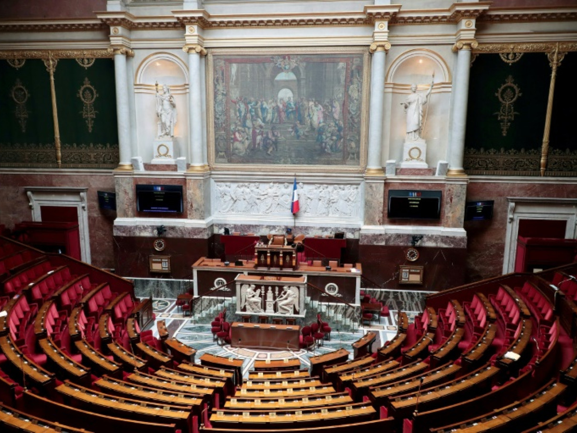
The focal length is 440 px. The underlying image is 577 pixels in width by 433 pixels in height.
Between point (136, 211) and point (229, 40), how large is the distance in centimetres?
682

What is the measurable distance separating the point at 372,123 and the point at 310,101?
2.31 m

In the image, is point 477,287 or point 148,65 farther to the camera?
point 148,65

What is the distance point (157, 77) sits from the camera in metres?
15.8

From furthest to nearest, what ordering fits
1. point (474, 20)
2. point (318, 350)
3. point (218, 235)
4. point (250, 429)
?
point (218, 235)
point (474, 20)
point (318, 350)
point (250, 429)

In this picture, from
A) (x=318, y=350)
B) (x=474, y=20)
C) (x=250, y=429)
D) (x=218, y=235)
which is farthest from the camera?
(x=218, y=235)

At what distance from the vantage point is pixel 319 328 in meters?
11.7

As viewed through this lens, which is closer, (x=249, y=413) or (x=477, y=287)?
(x=249, y=413)

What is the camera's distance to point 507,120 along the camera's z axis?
14567 millimetres

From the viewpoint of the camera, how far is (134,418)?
6046mm

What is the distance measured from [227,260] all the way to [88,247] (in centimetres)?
602

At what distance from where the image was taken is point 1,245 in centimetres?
1359

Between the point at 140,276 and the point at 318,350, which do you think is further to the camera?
the point at 140,276

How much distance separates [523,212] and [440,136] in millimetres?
3820

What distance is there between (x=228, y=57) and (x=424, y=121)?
7.12 m

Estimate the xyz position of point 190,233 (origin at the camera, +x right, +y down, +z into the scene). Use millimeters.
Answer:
(-3431, 593, 15292)

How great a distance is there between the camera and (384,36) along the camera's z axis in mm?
14057

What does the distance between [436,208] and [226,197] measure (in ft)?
24.3

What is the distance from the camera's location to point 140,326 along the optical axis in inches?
468

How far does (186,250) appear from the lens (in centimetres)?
1540

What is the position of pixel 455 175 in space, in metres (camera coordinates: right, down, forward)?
(5.44, -1.32, 14.17)

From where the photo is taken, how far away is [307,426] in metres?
5.94

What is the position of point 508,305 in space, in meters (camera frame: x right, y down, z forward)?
(5.34, 2.15, 10.58)
